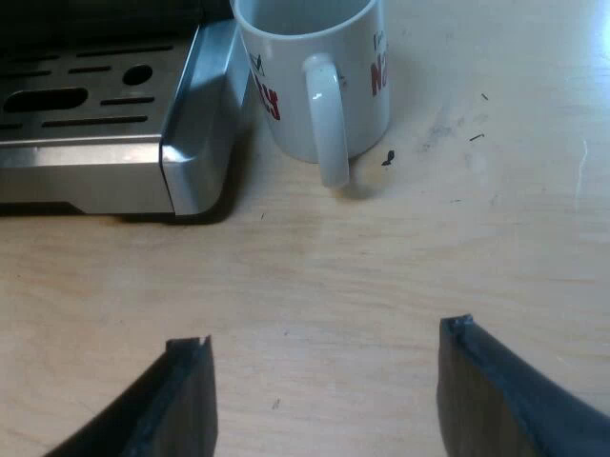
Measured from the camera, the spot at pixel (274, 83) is 12.6 inches away.
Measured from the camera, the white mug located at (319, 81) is 11.5 inches away.
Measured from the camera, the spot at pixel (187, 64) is 13.9 inches away.
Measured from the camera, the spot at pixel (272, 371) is 11.4 inches away.
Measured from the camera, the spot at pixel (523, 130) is 14.1 inches away.
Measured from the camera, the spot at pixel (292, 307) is 12.2 inches away.
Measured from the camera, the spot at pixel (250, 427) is 10.9 inches away.
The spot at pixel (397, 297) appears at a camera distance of 12.0 inches.
